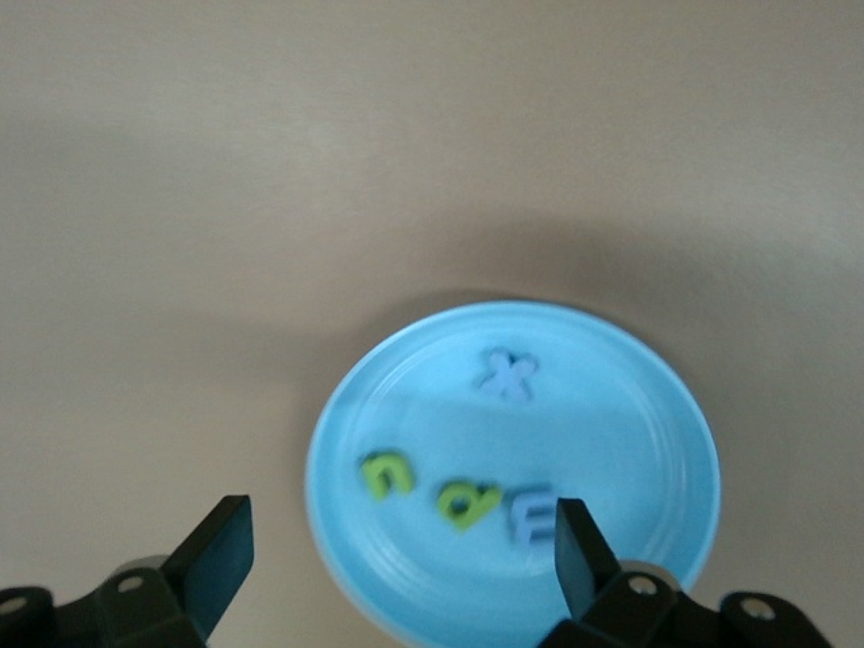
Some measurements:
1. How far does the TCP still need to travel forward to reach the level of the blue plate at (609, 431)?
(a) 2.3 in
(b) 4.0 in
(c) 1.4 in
b
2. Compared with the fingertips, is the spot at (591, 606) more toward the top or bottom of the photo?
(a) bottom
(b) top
a
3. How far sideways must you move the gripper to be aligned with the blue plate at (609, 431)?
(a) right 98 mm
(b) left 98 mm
a
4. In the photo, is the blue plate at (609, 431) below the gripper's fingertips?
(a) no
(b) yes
a
